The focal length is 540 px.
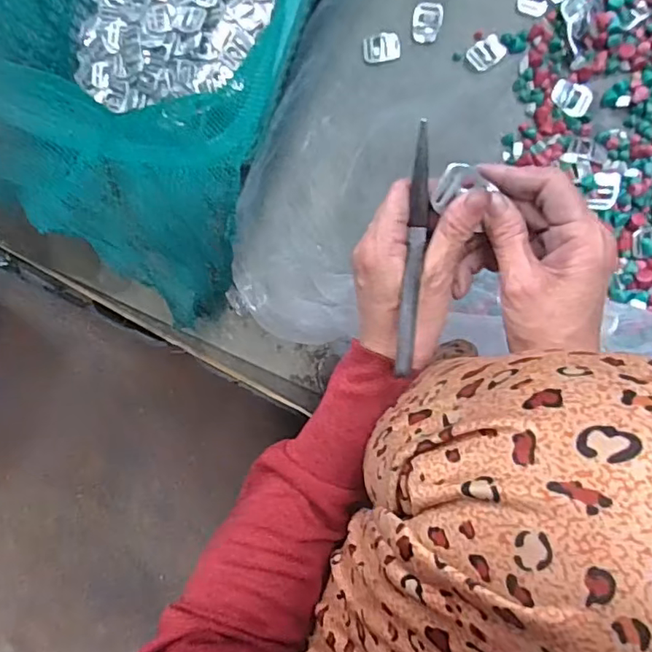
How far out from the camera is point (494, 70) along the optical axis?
58.8 cm

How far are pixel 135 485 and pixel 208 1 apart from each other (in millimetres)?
630

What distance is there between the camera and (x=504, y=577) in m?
0.16

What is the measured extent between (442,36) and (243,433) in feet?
1.80

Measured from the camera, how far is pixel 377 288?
0.30 meters

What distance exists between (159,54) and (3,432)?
60.9 centimetres

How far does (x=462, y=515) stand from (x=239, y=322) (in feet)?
1.52

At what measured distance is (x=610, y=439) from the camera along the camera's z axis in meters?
0.15

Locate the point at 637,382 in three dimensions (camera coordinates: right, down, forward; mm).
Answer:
(91, 17, 162)

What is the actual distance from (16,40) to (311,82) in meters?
0.31

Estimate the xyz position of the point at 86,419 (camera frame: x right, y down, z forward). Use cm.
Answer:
(-36.2, 14.3, 79.8)

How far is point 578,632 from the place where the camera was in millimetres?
142

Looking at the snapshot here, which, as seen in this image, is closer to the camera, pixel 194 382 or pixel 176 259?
pixel 176 259

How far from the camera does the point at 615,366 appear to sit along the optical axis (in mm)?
175

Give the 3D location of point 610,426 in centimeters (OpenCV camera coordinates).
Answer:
(7.8, 2.8, 15.1)

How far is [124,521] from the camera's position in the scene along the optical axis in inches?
30.85

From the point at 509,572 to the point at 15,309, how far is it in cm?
85.8

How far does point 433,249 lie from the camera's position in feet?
0.99

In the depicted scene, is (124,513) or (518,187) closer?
(518,187)

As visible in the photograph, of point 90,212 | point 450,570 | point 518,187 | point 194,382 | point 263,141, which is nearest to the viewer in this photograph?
point 450,570

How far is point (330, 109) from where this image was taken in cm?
59.5

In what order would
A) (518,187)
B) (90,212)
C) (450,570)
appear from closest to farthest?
(450,570), (518,187), (90,212)
